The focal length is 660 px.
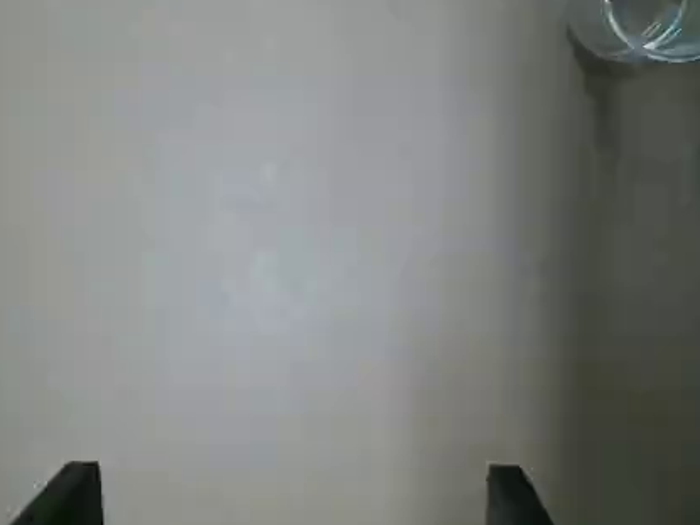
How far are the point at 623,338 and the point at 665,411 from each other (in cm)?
8.0

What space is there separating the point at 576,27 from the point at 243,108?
0.264 metres

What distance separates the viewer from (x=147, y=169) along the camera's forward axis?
1.795 feet

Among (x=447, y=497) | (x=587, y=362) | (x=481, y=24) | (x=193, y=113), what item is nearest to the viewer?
(x=481, y=24)

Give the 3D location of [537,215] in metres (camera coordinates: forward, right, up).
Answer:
(0.537, 0.152, 0.039)

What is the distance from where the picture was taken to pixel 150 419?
0.615 metres

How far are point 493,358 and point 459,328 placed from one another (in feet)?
0.135

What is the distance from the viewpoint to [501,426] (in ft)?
1.943

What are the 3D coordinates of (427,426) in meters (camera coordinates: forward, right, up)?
(0.597, 0.070, -0.149)

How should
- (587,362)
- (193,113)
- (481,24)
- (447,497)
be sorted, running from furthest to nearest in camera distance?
1. (447,497)
2. (587,362)
3. (193,113)
4. (481,24)

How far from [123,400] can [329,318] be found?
0.706ft

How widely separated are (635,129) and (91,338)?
498mm

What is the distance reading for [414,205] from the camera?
541 mm

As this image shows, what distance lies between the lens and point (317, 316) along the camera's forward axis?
22.61 inches

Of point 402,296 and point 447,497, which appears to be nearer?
point 402,296

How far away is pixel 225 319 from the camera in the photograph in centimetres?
58.1

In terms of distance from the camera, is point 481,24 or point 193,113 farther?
point 193,113

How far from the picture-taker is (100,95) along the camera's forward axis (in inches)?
20.95

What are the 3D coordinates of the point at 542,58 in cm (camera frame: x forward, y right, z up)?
(50.2, 14.7, 15.6)

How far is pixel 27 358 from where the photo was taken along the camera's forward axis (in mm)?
606

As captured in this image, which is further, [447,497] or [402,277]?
[447,497]

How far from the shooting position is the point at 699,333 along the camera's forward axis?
0.557 meters

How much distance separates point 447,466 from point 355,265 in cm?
21.1
